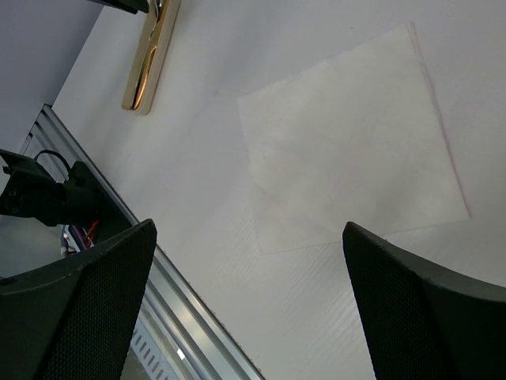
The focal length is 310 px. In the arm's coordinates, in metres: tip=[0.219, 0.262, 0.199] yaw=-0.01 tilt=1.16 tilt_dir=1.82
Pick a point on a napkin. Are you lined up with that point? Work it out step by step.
Napkin: pixel (349, 150)
Where the gripper would land if it went straight down: (343, 243)
Offset right in the image ≈ 0.011 m
Offset up in the image ≈ 0.092 m
Image right, in the arm's axes = (cos(yaw), sin(yaw)) = (cos(-0.01), sin(-0.01)) = (1.000, -0.010)
Image up, in the arm's axes = (-sin(yaw), cos(yaw)) = (0.010, 1.000)
Move = offset right × image right + offset up × image up = 0.011 × (1.000, -0.010) + 0.092 × (0.010, 1.000) = (0.012, 0.092) m
New position = tip + move = (0.219, 0.262) + (0.012, 0.092) = (0.231, 0.354) m
Length of the move = √(0.012² + 0.092²) = 0.093 m
Lined up (within 0.02 m)? 0.093 ≥ 0.02, so no
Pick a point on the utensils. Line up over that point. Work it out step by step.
Utensils: pixel (149, 56)
Where the gripper would land if it went straight down: (343, 243)
Offset right in the image ≈ -0.276 m
Offset up in the image ≈ 0.288 m
Image right, in the arm's axes = (cos(yaw), sin(yaw)) = (cos(-0.01), sin(-0.01)) = (1.000, -0.010)
Image up, in the arm's axes = (-sin(yaw), cos(yaw)) = (0.010, 1.000)
Move = offset right × image right + offset up × image up = -0.276 × (1.000, -0.010) + 0.288 × (0.010, 1.000) = (-0.273, 0.291) m
New position = tip + move = (0.219, 0.262) + (-0.273, 0.291) = (-0.054, 0.553) m
Length of the move = √((-0.273)² + 0.291²) = 0.399 m
Already lined up (within 0.02 m)? 0.399 ≥ 0.02, so no
